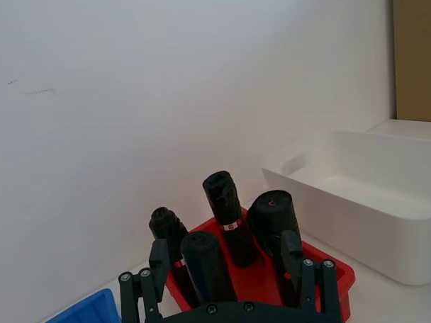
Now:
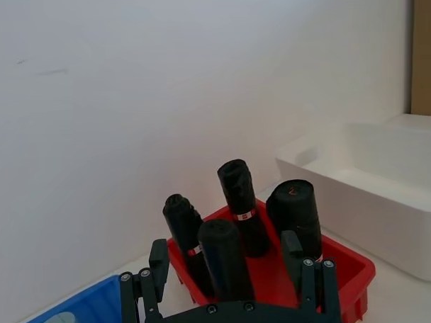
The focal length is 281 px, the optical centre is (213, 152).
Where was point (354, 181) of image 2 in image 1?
[340, 188]
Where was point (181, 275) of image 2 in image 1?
[169, 286]
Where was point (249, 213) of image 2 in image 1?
[235, 223]
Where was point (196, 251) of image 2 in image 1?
[183, 263]
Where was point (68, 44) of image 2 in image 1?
[55, 64]
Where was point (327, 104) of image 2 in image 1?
[313, 112]
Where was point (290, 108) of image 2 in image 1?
[277, 118]
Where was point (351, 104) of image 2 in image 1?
[337, 111]
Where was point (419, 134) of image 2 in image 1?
[398, 141]
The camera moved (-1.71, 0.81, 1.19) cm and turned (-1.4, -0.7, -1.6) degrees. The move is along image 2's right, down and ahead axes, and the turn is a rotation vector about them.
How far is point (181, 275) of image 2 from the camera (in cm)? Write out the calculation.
Match in image 1: (169, 286)
Lens distortion: small
Without the rotation = (169, 286) rotated by (1.4, 0.7, 1.6) degrees = (169, 276)
Shift in x = 169 - 181 = -12 px
Pixels from centre = 169 - 213 = -44 px
Depth = (focal length * move right - pixels from centre * move ahead) / shift = (281 * (-1.71) - (-44) * 1.19) / (-12) = (-480.51 - (-52.36)) / (-12) = -428.15 / (-12) = 35.7 cm
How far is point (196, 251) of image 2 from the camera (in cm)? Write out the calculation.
Match in image 1: (183, 263)
Lens distortion: small
Without the rotation = (183, 263) rotated by (1.4, 0.7, 1.6) degrees = (184, 254)
Shift in x = 184 - 196 = -12 px
Pixels from centre = 184 - 213 = -29 px
Depth = (focal length * move right - pixels from centre * move ahead) / shift = (281 * (-1.71) - (-29) * 1.19) / (-12) = (-480.51 - (-34.51)) / (-12) = -446 / (-12) = 37.2 cm
